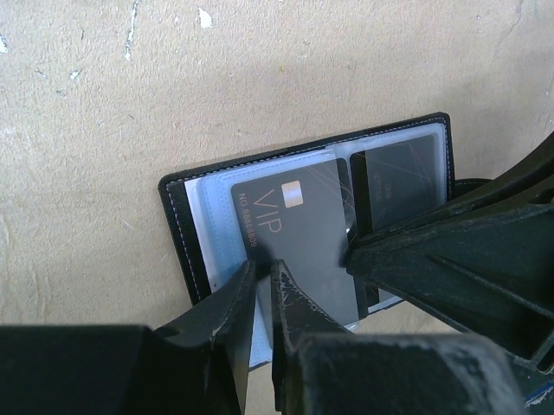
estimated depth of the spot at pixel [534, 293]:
0.128 meters.
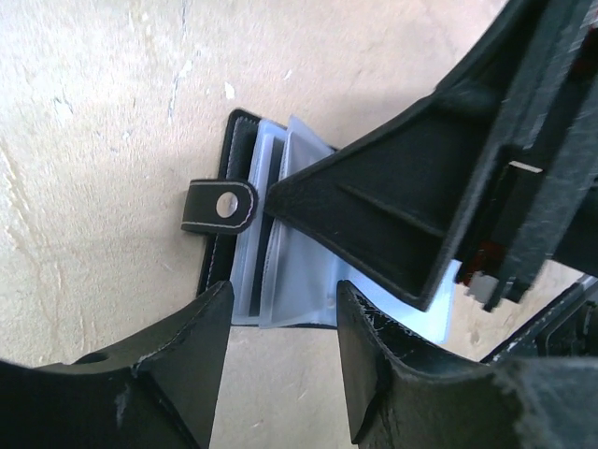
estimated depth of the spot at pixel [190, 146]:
0.166 meters.
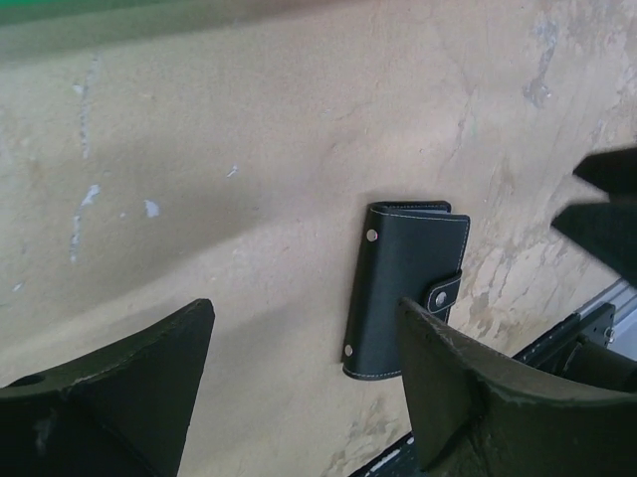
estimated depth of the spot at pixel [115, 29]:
0.132 meters.
